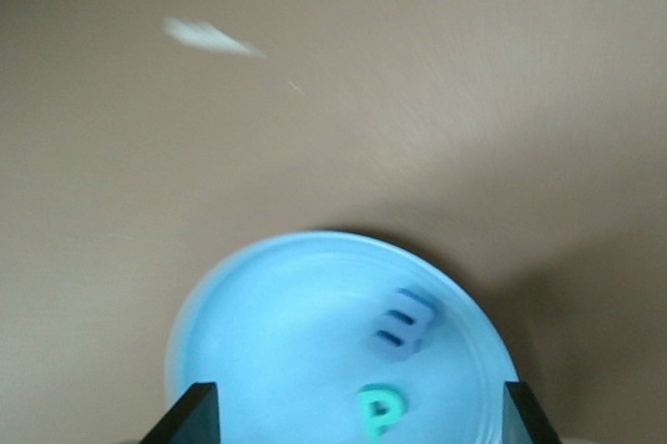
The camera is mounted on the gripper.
State whether the blue plate @ (277, 326) appears left or right of the gripper. -> left
Robot, how far forward along the gripper's axis is the blue plate @ (277, 326) from your fingertips? -> 110 mm
